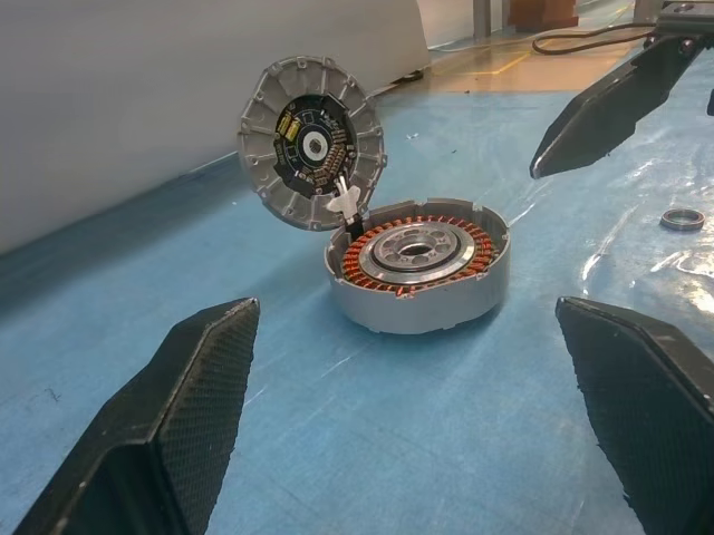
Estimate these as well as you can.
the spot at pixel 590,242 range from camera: 25.2 cm
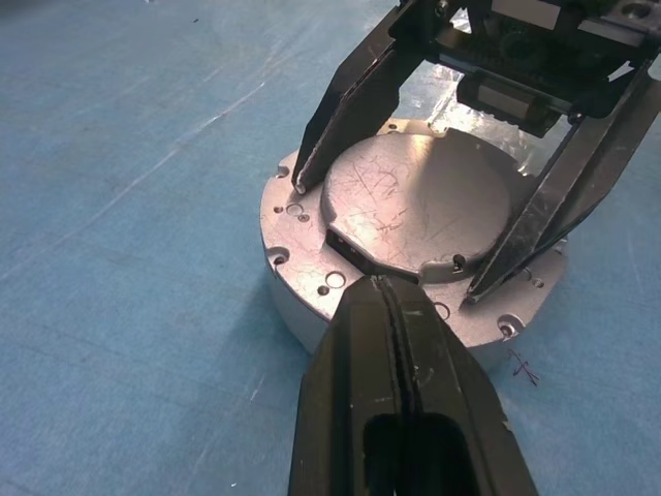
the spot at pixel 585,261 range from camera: 17.2 cm
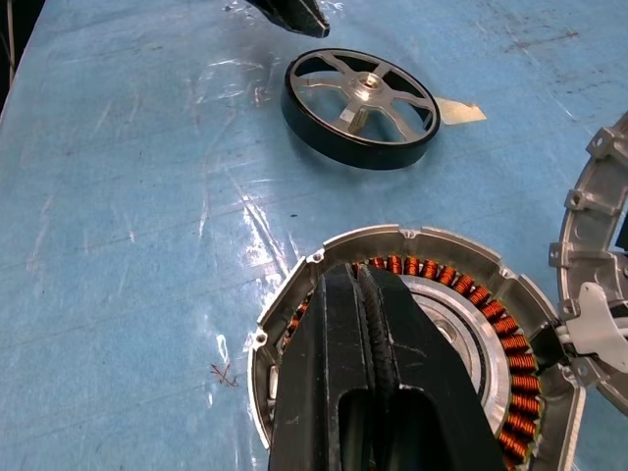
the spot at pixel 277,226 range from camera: 19.0 cm
